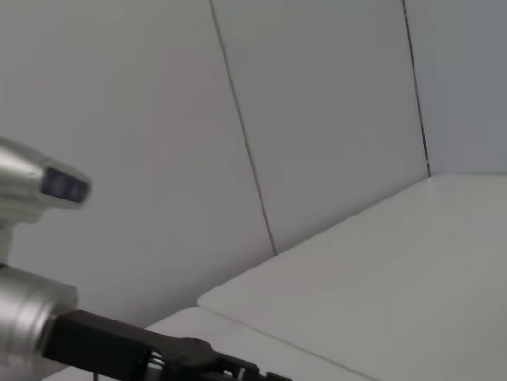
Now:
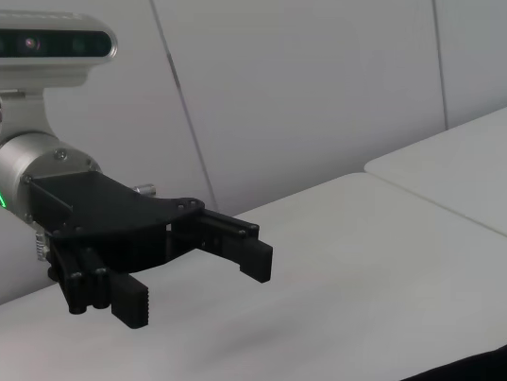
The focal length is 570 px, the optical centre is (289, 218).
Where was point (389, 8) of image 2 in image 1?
[205, 148]
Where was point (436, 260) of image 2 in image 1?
out of view
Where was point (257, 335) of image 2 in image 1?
out of view
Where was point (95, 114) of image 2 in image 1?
out of view
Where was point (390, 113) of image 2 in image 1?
[218, 245]
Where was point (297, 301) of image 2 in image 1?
out of view
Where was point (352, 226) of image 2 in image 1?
hidden
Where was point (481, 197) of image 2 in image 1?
[308, 323]
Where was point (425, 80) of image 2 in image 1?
[248, 211]
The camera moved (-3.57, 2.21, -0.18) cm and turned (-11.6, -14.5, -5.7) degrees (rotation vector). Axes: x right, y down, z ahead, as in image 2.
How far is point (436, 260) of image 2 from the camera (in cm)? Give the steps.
Match in image 1: out of view, so can't triangulate
Estimated depth ~ 58.3 cm
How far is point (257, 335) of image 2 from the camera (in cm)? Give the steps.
Match in image 1: out of view, so can't triangulate
Estimated depth ~ 53.8 cm
